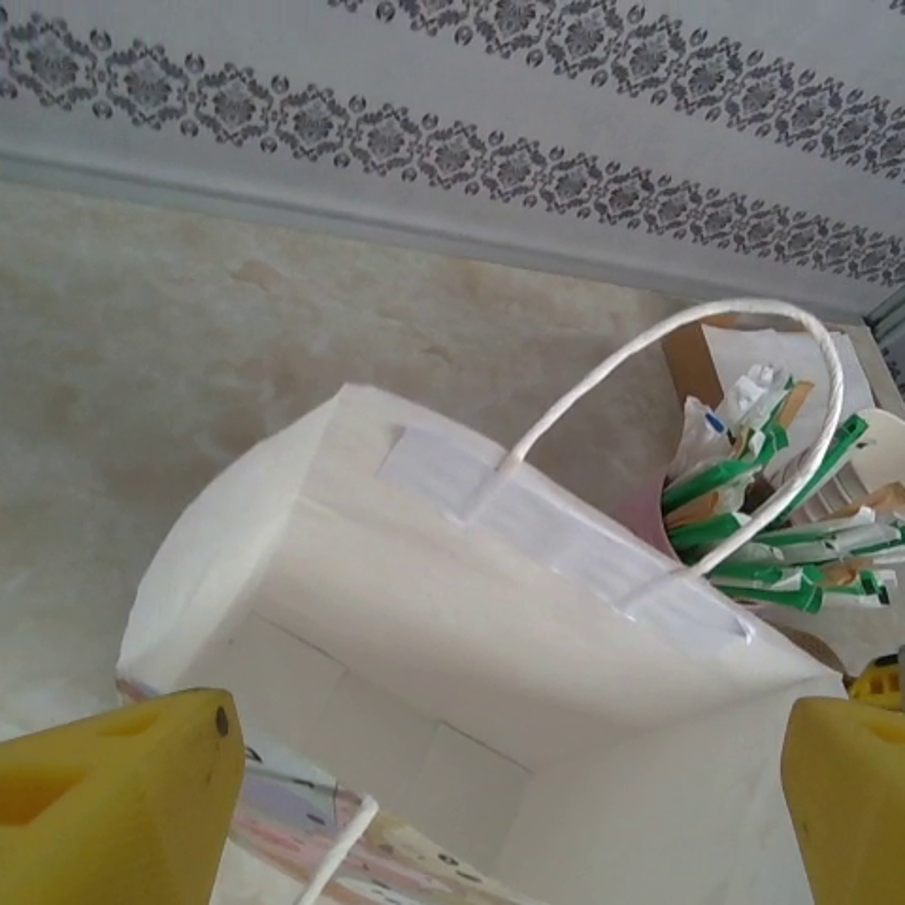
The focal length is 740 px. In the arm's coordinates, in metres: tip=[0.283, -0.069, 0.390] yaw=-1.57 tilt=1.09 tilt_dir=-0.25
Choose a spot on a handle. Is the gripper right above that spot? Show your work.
Handle: at (647, 340)
Where the gripper would land: (204, 887)
Gap right in the image ≈ 0.082 m
Gap up in the image ≈ 0.152 m
Image right, in the arm's axes = (cos(yaw), sin(yaw)) = (cos(-1.57), sin(-1.57)) = (0.001, -1.000)
Image up, in the arm's axes = (-sin(yaw), cos(yaw)) = (1.000, 0.001)
Move = gap right · image right + gap up · image up = 0.082 · (0.001, -1.000) + 0.152 · (1.000, 0.001) = (0.152, -0.082) m
New position = tip + move = (0.283, -0.069) + (0.152, -0.082) = (0.435, -0.151) m
Length of the move = √(0.152² + (-0.082)²) = 0.173 m
Lined up (within 0.02 m)? 0.173 ≥ 0.02, so no
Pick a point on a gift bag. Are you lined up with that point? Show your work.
Gift bag: at (502, 706)
Where the gripper would land: (204, 887)
Gap right in the image ≈ 0.134 m
Gap up in the image ≈ 0.091 m
Image right, in the arm's axes = (cos(yaw), sin(yaw)) = (cos(-1.57), sin(-1.57)) = (0.001, -1.000)
Image up, in the arm's axes = (-sin(yaw), cos(yaw)) = (1.000, 0.001)
Move = gap right · image right + gap up · image up = 0.134 · (0.001, -1.000) + 0.091 · (1.000, 0.001) = (0.091, -0.134) m
New position = tip + move = (0.283, -0.069) + (0.091, -0.134) = (0.374, -0.203) m
Length of the move = √(0.091² + (-0.134)²) = 0.162 m
Lined up (within 0.02 m)? 0.162 ≥ 0.02, so no
